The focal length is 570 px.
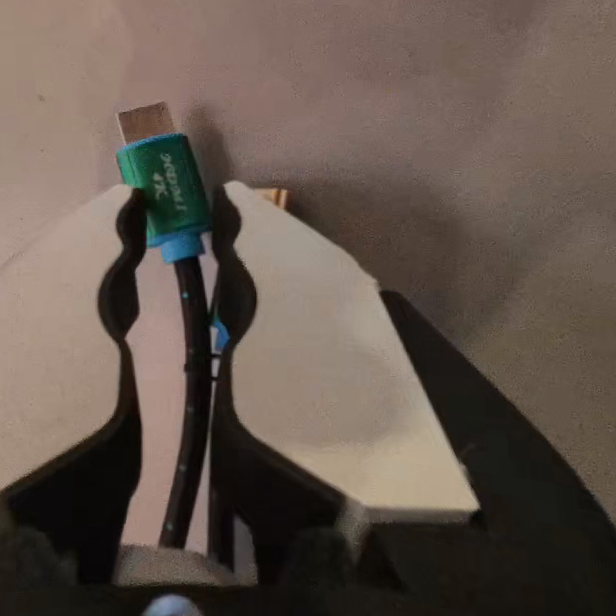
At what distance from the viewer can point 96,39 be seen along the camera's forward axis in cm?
15.8

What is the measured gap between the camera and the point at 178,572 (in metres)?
0.150

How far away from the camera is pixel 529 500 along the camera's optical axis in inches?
2.90

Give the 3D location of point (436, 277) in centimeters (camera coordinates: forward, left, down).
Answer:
(13.8, -2.6, -0.8)

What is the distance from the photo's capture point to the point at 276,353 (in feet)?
0.276

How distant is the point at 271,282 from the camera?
0.317 ft

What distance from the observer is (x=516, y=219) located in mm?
132

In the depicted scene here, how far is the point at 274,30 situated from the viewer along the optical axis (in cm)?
14.1

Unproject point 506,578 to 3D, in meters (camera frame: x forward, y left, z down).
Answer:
(0.066, -0.018, 0.026)

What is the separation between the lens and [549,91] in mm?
126

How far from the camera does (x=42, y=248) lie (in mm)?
95
